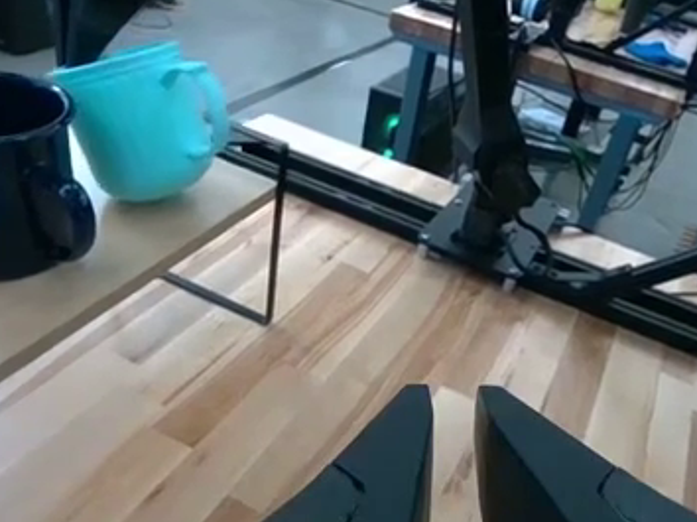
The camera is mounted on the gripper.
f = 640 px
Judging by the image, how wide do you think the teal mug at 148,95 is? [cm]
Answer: About 10.2 centimetres, judging by the image.
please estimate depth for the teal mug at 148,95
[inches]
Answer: The teal mug at 148,95 sits about 16.3 inches away.
